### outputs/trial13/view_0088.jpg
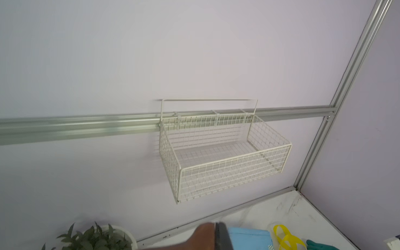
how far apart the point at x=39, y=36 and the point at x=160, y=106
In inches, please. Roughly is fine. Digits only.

8

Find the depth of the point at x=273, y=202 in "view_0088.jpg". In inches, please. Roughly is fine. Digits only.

30

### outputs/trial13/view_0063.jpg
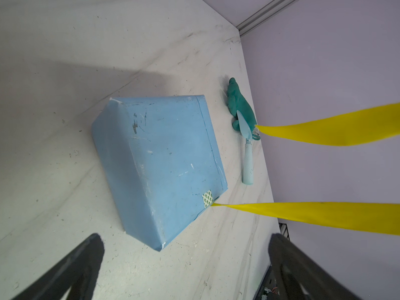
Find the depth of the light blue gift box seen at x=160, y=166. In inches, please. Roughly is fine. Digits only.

6

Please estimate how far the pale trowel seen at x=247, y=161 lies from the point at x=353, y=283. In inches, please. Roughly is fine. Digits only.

23

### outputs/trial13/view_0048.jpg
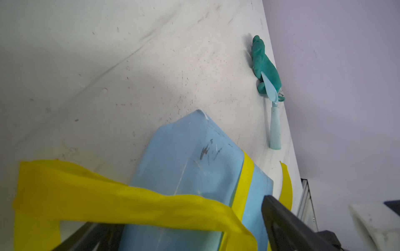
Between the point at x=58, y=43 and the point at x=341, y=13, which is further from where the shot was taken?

point at x=341, y=13

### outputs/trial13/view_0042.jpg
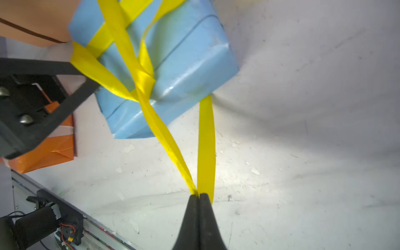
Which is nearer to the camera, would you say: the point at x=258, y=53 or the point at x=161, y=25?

point at x=161, y=25

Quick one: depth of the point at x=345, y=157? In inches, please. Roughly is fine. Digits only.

5

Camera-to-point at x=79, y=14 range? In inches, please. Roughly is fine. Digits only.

6

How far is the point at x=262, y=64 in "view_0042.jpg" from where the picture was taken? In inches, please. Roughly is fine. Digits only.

6

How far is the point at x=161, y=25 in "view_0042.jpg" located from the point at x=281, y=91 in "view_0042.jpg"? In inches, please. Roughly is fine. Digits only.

5

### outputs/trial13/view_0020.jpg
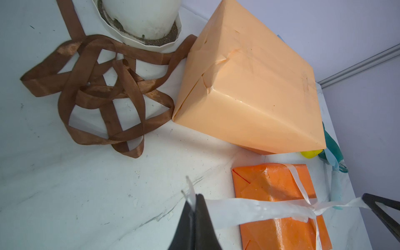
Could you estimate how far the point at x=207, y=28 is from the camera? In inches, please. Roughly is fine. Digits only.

9

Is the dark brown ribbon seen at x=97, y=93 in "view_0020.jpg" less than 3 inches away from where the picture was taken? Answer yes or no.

No

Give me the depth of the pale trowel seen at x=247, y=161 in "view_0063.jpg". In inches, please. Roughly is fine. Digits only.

18

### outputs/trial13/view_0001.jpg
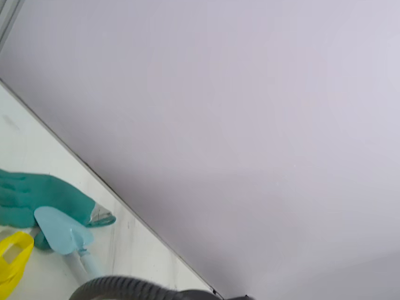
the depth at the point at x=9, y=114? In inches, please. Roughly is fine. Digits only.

22

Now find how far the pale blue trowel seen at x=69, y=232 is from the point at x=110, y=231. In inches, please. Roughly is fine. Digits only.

4

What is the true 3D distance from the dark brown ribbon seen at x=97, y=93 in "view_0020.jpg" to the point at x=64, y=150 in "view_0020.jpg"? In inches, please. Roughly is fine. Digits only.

3

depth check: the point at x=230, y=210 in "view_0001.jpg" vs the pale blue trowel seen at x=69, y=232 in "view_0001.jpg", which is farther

point at x=230, y=210 in "view_0001.jpg"

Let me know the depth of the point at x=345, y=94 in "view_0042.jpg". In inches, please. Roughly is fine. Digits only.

5

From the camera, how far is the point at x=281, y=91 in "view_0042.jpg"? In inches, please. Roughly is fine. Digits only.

6

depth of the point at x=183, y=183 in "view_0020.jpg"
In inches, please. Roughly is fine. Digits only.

9

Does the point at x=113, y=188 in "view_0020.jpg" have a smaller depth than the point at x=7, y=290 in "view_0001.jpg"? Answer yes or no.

Yes

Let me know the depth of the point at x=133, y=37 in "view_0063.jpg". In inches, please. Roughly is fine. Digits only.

10

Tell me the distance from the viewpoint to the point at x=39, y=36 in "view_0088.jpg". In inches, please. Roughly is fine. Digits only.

12

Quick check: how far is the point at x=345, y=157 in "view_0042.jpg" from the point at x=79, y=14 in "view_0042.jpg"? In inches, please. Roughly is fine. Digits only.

11

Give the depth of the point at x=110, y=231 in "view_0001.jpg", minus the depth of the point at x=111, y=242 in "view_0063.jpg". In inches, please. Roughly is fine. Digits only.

14

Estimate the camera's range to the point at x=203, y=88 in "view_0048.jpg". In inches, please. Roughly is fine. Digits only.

9

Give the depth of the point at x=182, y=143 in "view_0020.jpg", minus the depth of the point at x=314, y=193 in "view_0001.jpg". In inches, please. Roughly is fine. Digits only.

-14

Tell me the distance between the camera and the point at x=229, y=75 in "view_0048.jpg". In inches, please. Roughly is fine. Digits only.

11

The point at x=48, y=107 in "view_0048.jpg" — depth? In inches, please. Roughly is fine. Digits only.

4

